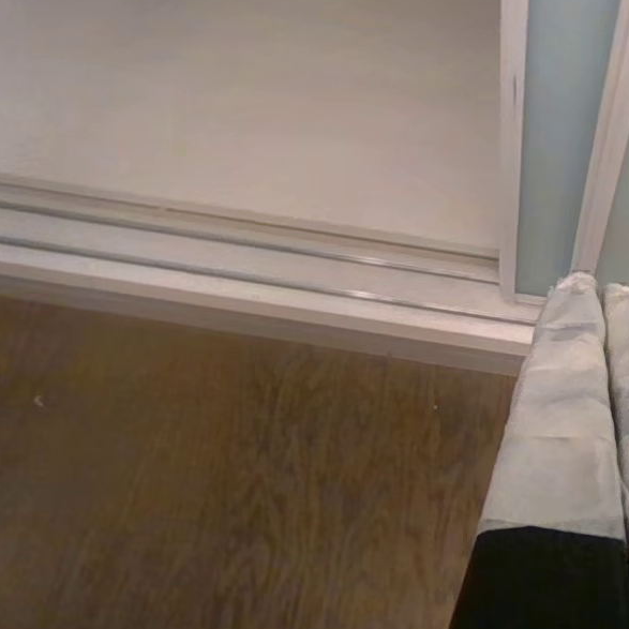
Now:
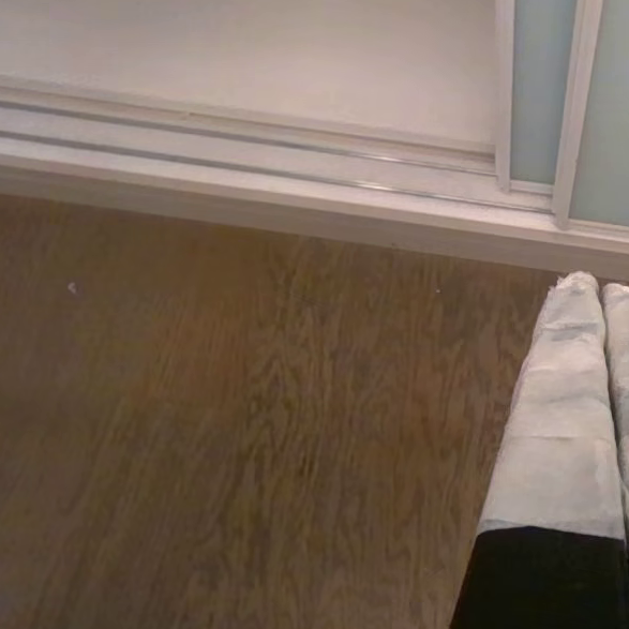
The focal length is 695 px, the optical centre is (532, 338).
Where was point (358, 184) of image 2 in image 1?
[349, 294]
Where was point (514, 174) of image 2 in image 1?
[520, 282]
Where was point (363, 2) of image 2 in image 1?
[359, 84]
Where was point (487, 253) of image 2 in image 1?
[488, 365]
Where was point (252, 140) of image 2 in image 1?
[236, 242]
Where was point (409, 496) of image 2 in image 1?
out of view
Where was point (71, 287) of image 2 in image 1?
[39, 400]
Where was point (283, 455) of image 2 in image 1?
[264, 598]
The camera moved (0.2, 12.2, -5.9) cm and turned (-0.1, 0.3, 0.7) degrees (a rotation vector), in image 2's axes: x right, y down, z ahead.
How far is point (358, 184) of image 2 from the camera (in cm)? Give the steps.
In image 1: (349, 294)
Lens distortion: small
Corrected for the turn = (349, 294) rotated by (0.1, -0.3, -0.7) degrees = (345, 295)
Disparity in y = 295 - 184 = 111 px
Pixels from centre = 295 - 338 = -43 px
Depth = (focal length * move down - pixels from centre * move ahead) / disparity = (695 * 12.2 - (-43) * (-5.9)) / 111 = (8479 - 253.7) / 111 = 8225.3 / 111 = 74.1 cm
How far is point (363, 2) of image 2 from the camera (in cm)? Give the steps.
In image 1: (359, 84)
Lens distortion: small
Corrected for the turn = (359, 84) rotated by (0.1, -0.3, -0.7) degrees = (352, 84)
Disparity in y = 84 - 2 = 82 px
Pixels from centre = 84 - 338 = -254 px
Depth = (focal length * move down - pixels from centre * move ahead) / disparity = (695 * 12.2 - (-254) * (-5.9)) / 82 = (8479 - 1498.6) / 82 = 6980.4 / 82 = 85.1 cm
